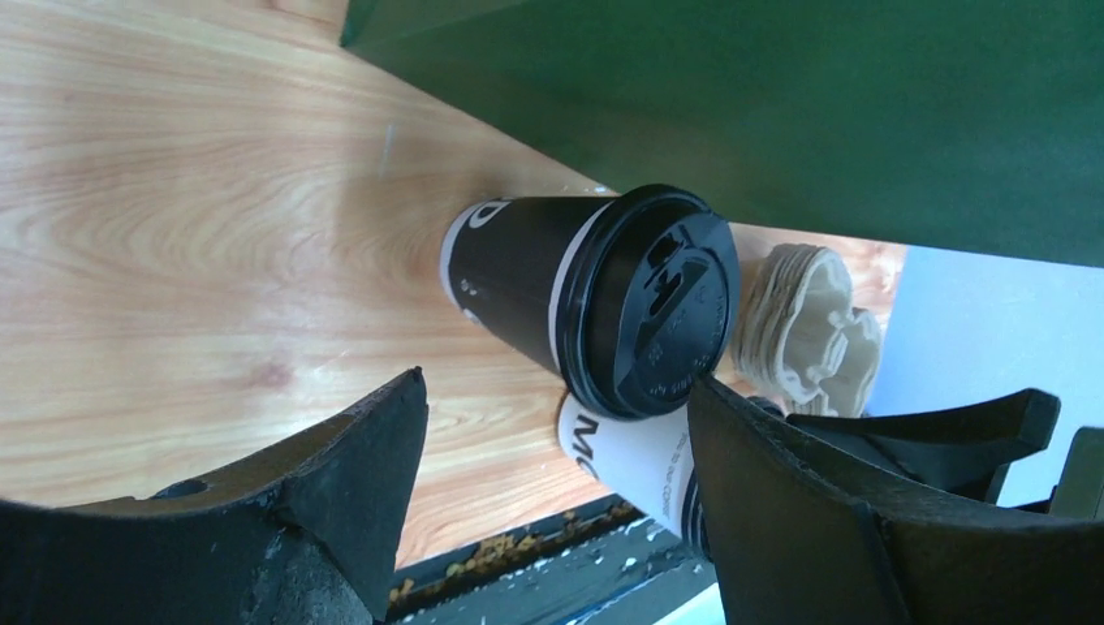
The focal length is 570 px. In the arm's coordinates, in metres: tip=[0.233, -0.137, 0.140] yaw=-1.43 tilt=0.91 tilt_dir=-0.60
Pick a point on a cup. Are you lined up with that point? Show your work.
Cup: pixel (595, 279)
Where the gripper would land if it went straight down: (357, 294)
Offset right in the image ≈ 0.035 m
Offset up in the image ≈ 0.020 m
Image right, in the arm's axes = (cos(yaw), sin(yaw)) = (cos(-1.43), sin(-1.43)) = (0.140, -0.990)
Image up, in the arm's axes = (-sin(yaw), cos(yaw)) = (0.990, 0.140)
Move = offset right × image right + offset up × image up = 0.035 × (0.140, -0.990) + 0.020 × (0.990, 0.140) = (0.025, -0.032) m
New position = tip + move = (0.233, -0.137) + (0.025, -0.032) = (0.258, -0.169) m
Distance to move = √(0.025² + (-0.032)²) = 0.041 m
Lined up (within 0.02 m)? 0.041 ≥ 0.02, so no
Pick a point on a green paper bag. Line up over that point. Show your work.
Green paper bag: pixel (891, 120)
Where the gripper would land if it went straight down: (357, 294)
Offset right in the image ≈ 0.071 m
Offset up in the image ≈ 0.069 m
Image right, in the arm's axes = (cos(yaw), sin(yaw)) = (cos(-1.43), sin(-1.43)) = (0.140, -0.990)
Image up, in the arm's axes = (-sin(yaw), cos(yaw)) = (0.990, 0.140)
Move = offset right × image right + offset up × image up = 0.071 × (0.140, -0.990) + 0.069 × (0.990, 0.140) = (0.078, -0.061) m
New position = tip + move = (0.233, -0.137) + (0.078, -0.061) = (0.311, -0.198) m
Distance to move = √(0.078² + (-0.061)²) = 0.099 m
Lined up to begin with (within 0.02 m)? 0.099 ≥ 0.02, so no
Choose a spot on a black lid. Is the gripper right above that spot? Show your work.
Black lid: pixel (656, 279)
Where the gripper would land if it went straight down: (357, 294)
Offset right in the image ≈ 0.056 m
Offset up in the image ≈ 0.019 m
Image right, in the arm's axes = (cos(yaw), sin(yaw)) = (cos(-1.43), sin(-1.43)) = (0.140, -0.990)
Image up, in the arm's axes = (-sin(yaw), cos(yaw)) = (0.990, 0.140)
Move = offset right × image right + offset up × image up = 0.056 × (0.140, -0.990) + 0.019 × (0.990, 0.140) = (0.027, -0.053) m
New position = tip + move = (0.233, -0.137) + (0.027, -0.053) = (0.260, -0.190) m
Distance to move = √(0.027² + (-0.053)²) = 0.059 m
Lined up (within 0.02 m)? 0.059 ≥ 0.02, so no
